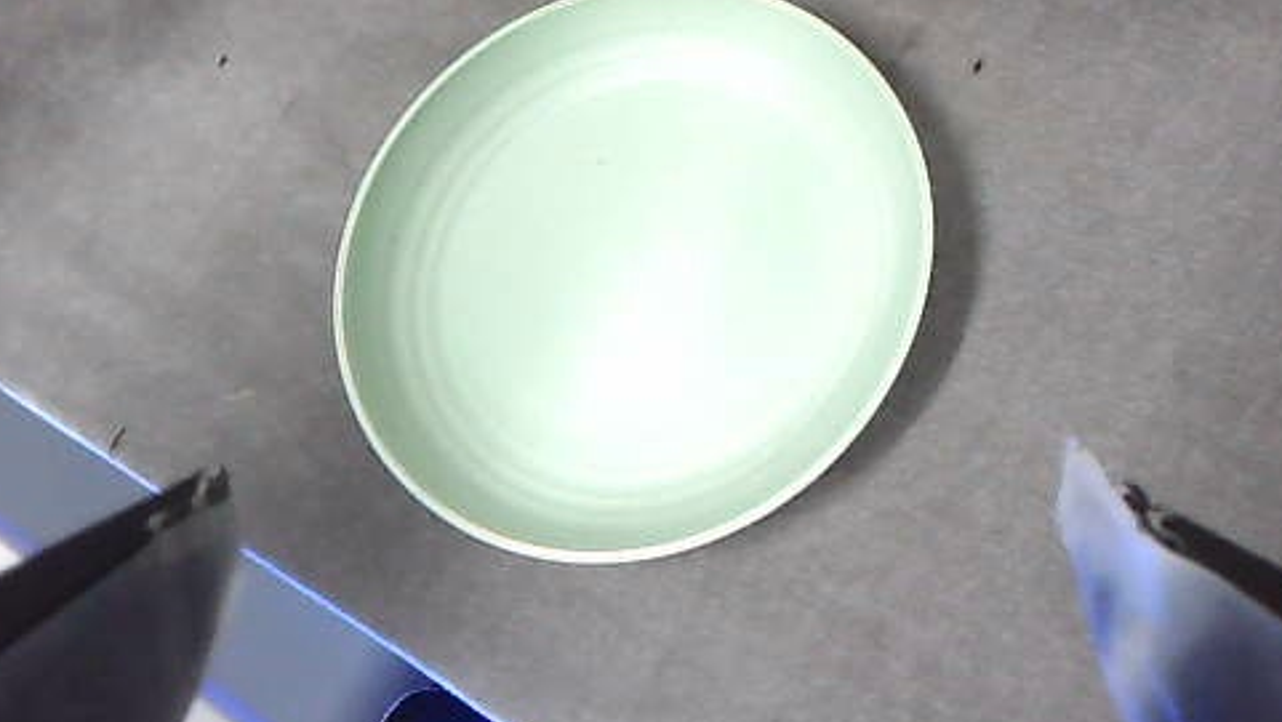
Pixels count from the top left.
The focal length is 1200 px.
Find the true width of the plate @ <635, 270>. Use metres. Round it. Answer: 0.20
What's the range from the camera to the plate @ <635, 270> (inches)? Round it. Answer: 16
